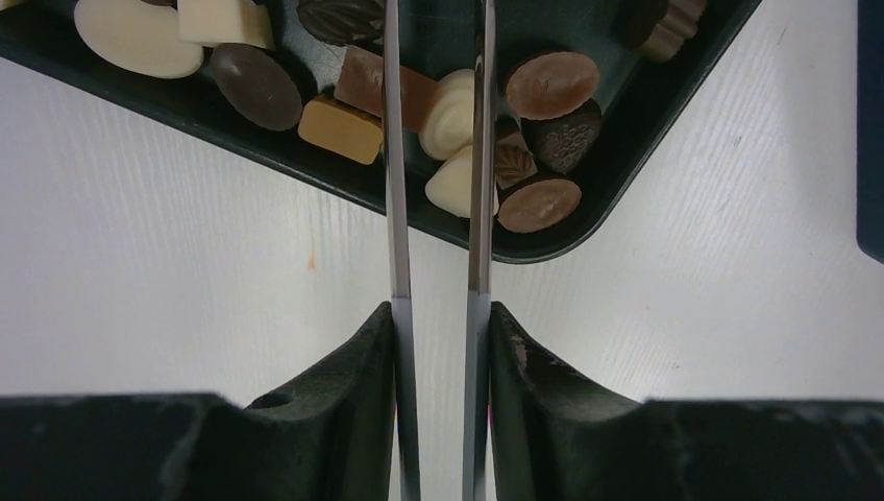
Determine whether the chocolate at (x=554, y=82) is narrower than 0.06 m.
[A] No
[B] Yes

B

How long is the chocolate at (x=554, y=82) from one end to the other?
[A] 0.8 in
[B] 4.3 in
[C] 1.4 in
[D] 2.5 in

C

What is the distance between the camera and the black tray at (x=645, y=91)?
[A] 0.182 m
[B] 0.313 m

A

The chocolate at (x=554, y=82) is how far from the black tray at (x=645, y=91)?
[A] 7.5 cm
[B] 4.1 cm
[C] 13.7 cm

B

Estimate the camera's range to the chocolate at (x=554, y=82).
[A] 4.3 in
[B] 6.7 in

B

